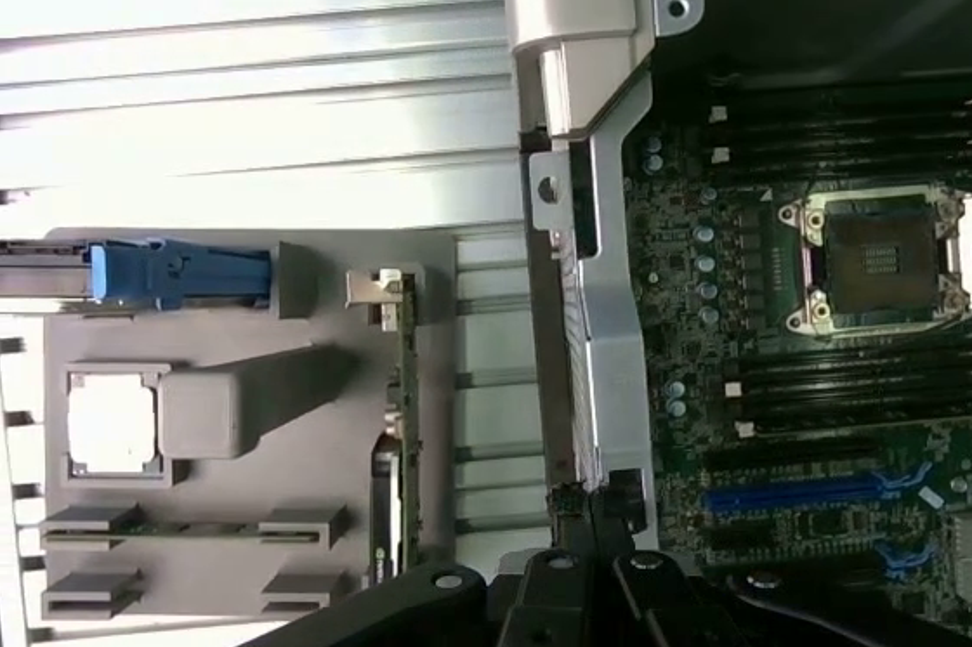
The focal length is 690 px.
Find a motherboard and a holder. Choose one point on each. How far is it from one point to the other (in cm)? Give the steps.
Motherboard: at (863, 406), depth ~ 35.1 cm
Holder: at (223, 406), depth ~ 22.3 cm
Difference across the image ~ 27.0 cm
Depth difference = 35.1 - 22.3 = 12.8 cm
Total distance = sqrt(difference across the image**2 + depth difference**2) = sqrt(27.0**2 + 12.8**2) = 29.9 cm
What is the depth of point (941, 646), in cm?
8.4
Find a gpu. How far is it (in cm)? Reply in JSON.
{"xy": [398, 457], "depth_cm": 29.3}
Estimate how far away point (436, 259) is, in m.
0.36
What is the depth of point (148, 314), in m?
0.36
